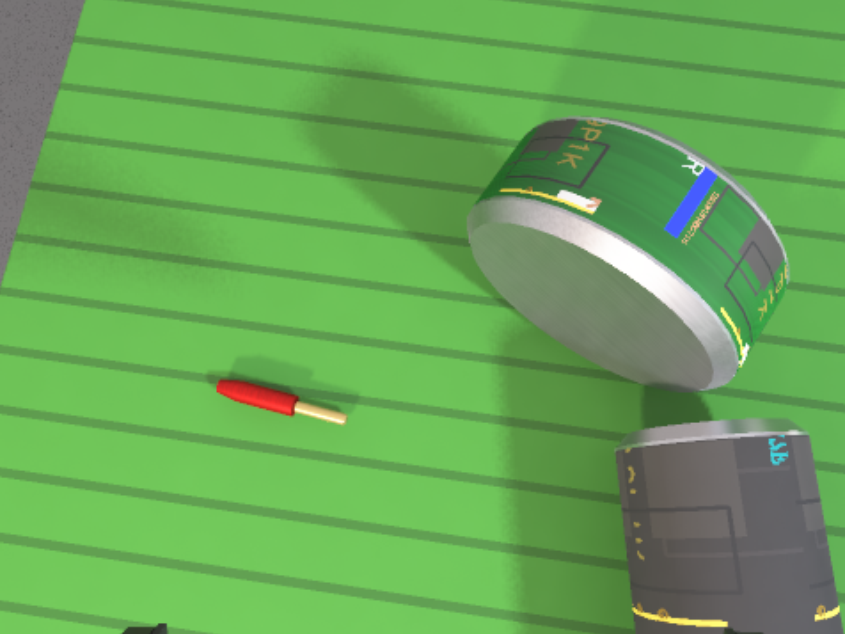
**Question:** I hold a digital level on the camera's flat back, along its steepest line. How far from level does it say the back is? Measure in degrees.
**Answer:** 16 deg

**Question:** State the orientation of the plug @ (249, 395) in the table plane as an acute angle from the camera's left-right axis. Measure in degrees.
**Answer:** 16 deg

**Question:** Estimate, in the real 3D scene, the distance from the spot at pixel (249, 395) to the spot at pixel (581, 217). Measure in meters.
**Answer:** 0.126 m

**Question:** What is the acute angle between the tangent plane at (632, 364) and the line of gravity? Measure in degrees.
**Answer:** 0 deg

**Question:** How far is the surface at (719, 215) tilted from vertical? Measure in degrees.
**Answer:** 71 deg

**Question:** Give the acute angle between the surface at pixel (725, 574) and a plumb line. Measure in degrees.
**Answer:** 69 deg

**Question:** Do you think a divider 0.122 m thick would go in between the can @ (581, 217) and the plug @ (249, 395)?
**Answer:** no

